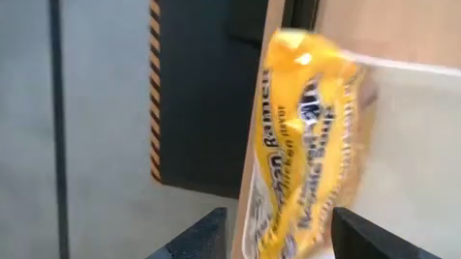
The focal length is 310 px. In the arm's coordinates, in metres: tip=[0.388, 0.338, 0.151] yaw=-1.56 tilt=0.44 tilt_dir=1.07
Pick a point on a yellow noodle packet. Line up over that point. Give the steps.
Yellow noodle packet: pixel (300, 153)
Spot straight below the gripper: (304, 194)
Gap right in the image: about -0.003 m
Gap up in the image: about 0.019 m
Image right, in the arm's axes = (cos(yaw), sin(yaw)) = (cos(-1.56), sin(-1.56)) = (0.011, -1.000)
Image up, in the arm's axes = (-sin(yaw), cos(yaw)) = (1.000, 0.011)
Move = gap right * image right + gap up * image up = -0.003 * (0.011, -1.000) + 0.019 * (1.000, 0.011) = (0.019, 0.003) m
Goal = tip + move = (0.388, 0.338) + (0.019, 0.003) = (0.407, 0.341) m
Length of the move = sqrt(0.019^2 + 0.003^2) = 0.019 m
Lined up to begin with (within 0.02 m)? 0.019 < 0.02, so yes
